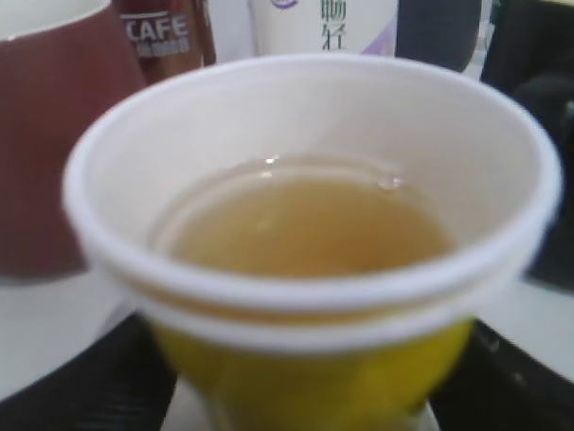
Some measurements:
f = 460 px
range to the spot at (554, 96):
0.11 m
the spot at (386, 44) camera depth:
0.18 m
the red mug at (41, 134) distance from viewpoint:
0.14 m
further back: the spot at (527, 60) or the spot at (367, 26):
the spot at (367, 26)
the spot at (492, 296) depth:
0.15 m
